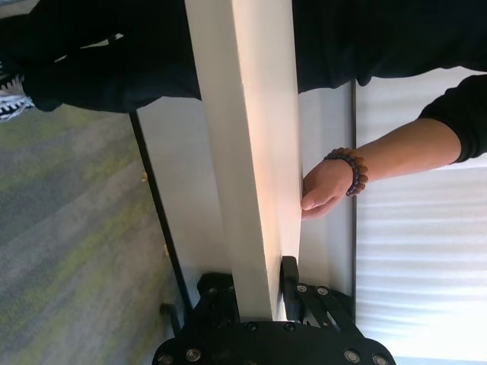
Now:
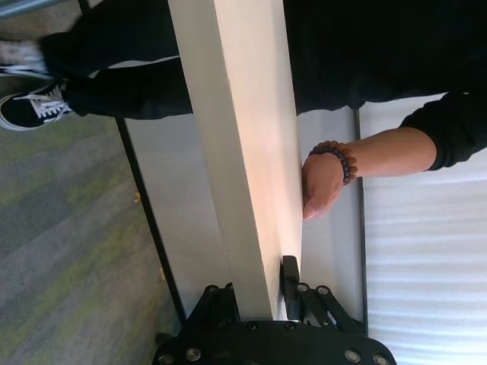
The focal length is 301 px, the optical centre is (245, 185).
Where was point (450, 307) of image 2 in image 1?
[430, 283]
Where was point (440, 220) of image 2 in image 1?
[425, 204]
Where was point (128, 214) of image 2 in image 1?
[136, 192]
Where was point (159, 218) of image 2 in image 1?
[164, 197]
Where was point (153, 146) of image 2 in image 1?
[160, 128]
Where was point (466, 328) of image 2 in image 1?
[443, 302]
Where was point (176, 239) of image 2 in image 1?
[180, 217]
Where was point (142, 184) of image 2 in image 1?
[149, 164]
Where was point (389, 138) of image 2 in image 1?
moved
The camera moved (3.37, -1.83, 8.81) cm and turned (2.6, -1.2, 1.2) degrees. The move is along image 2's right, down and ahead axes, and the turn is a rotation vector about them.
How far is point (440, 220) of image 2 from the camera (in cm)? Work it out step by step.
Same point in image 1: (425, 204)
Lens distortion: small
Without the rotation = (425, 204) rotated by (-2.6, 1.2, -1.2) degrees = (435, 214)
Parallax in y = 214 − 220 = -6 px, too small to triangulate
Estimated depth ≈ 119.7 cm
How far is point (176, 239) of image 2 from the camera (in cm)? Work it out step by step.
Same point in image 1: (180, 217)
Lens distortion: small
Without the rotation = (180, 217) rotated by (-2.6, 1.2, -1.2) degrees = (187, 232)
Parallax in x = 187 − 176 = 11 px
Pixels from centre = 187 − 245 = -58 px
Depth = (focal length × move right − pixels from centre × move ahead) / parallax = (301 × 3.37 − (-58) × 8.81) / 11 = (1014.37 − (-510.98)) / 11 = 1525.35 / 11 = 138.7 cm
